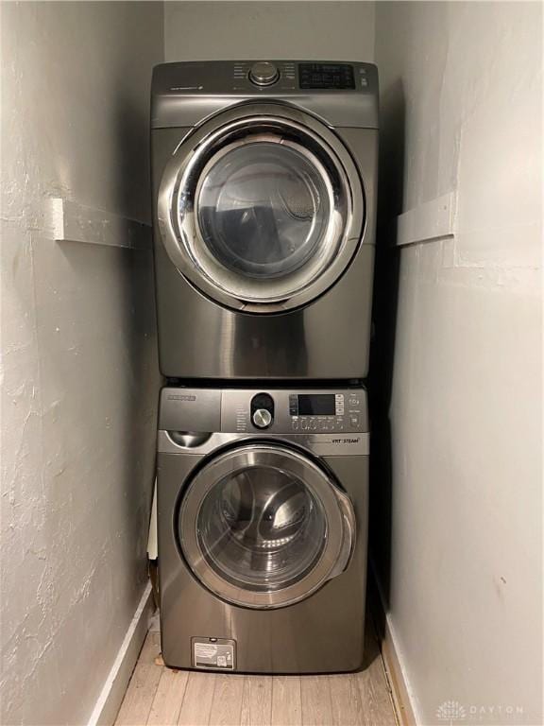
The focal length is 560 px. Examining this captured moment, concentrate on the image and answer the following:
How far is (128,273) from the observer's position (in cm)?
169

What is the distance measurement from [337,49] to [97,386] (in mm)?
1594

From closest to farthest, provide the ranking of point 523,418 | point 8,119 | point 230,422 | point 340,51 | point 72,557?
point 523,418
point 8,119
point 72,557
point 230,422
point 340,51

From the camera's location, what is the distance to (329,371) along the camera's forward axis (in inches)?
62.7

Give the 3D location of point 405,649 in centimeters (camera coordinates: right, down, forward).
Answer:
(37, 80, 158)

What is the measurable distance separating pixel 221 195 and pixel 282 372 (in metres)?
0.52

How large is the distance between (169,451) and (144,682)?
71 cm

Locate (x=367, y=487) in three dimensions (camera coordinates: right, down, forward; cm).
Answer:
(27, 35, 160)

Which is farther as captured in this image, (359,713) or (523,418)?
(359,713)

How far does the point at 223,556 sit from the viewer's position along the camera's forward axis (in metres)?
1.68

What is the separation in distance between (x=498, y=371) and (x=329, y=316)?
68cm

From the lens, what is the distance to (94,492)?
4.69ft

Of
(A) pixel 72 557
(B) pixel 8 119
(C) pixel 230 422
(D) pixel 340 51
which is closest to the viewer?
(B) pixel 8 119

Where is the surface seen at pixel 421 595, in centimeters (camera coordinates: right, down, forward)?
(37, 58, 140)

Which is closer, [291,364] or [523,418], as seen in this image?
[523,418]

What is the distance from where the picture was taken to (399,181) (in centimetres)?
172

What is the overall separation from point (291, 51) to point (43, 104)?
1.32 meters

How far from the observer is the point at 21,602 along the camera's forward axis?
1053 mm

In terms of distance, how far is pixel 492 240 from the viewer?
3.07ft

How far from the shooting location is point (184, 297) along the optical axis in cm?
155

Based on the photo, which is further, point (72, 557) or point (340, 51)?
point (340, 51)

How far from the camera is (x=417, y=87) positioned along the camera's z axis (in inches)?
58.8

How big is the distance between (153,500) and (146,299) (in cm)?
69
